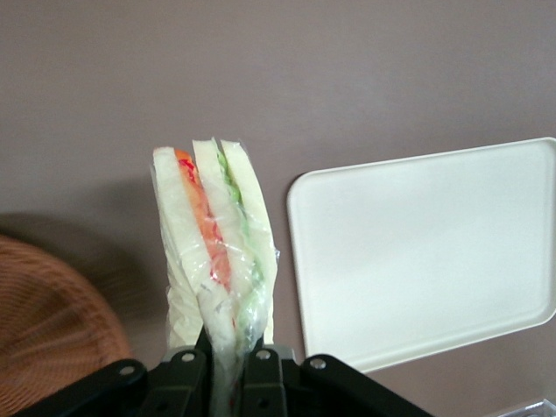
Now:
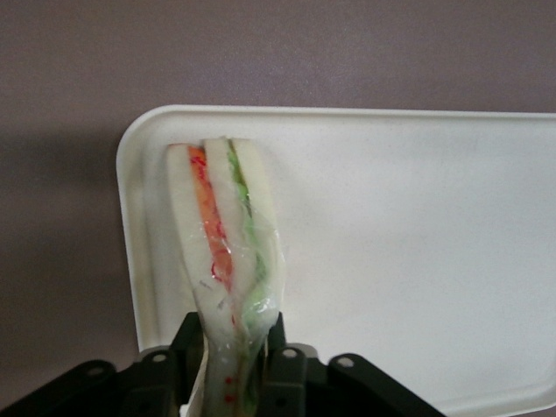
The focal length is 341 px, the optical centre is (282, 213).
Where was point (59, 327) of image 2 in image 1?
hidden
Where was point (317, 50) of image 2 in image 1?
[374, 132]
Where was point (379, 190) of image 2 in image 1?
[415, 199]
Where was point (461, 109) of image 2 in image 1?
[454, 149]
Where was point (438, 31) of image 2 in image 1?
[434, 112]
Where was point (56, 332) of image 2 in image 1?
hidden
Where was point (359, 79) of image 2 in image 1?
[397, 143]
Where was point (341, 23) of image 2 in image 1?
[385, 117]
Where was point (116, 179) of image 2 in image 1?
[284, 211]
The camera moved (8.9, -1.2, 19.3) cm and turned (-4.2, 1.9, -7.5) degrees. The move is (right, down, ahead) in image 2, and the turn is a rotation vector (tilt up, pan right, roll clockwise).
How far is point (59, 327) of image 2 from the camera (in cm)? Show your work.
Same point in image 1: hidden, so can't triangulate
Estimated depth ≈ 21.3 cm
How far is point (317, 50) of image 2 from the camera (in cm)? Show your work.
Same point in image 1: (374, 132)
Lens distortion: small
Corrected for the turn = (374, 132) rotated by (4.2, -1.9, 7.5) degrees = (375, 118)
Shift in y = 118 − 50 = 68 px
Pixels from centre = 118 − 213 = -95 px
Depth = (focal length × move down − pixels from centre × move ahead) ÷ shift = (341 × (-1.2) − (-95) × 19.3) ÷ 68 = (-409.2 − (-1833.5)) ÷ 68 = 1424.3 ÷ 68 = 20.9 cm
